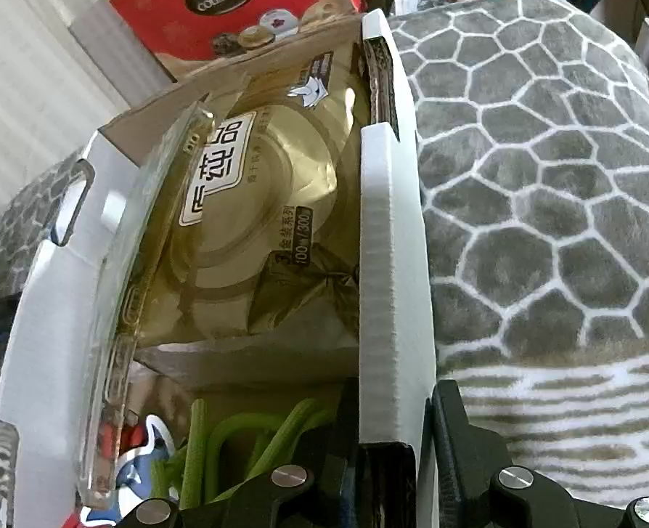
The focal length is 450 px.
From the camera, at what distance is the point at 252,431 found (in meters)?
0.142

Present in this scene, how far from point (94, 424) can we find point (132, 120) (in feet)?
0.541

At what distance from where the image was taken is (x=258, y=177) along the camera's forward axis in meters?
0.146

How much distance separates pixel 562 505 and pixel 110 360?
0.499 ft

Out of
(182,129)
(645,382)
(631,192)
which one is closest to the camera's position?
(645,382)

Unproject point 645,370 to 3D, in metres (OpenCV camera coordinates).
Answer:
(0.106, 0.036, 0.118)

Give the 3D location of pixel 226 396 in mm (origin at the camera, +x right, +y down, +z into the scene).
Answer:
(-39, 50, 164)

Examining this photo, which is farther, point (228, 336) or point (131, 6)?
point (131, 6)

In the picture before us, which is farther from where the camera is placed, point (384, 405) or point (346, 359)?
point (346, 359)

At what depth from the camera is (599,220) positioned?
0.150 meters

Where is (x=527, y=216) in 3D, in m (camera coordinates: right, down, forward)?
(0.081, -0.019, 0.165)

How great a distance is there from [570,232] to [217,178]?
134mm

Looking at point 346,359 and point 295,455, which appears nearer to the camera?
point 295,455

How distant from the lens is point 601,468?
110 millimetres

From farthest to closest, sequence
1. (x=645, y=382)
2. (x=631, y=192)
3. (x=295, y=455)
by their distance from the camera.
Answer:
(x=631, y=192) → (x=645, y=382) → (x=295, y=455)

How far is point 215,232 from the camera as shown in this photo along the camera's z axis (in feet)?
0.476

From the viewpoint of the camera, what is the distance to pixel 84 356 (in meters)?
0.208

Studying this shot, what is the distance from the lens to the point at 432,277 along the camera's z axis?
0.559ft

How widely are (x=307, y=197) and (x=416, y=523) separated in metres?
0.097

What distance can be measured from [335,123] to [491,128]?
88 millimetres

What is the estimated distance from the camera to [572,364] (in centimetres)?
13.1

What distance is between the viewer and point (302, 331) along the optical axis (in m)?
0.130

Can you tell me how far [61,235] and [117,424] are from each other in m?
0.111
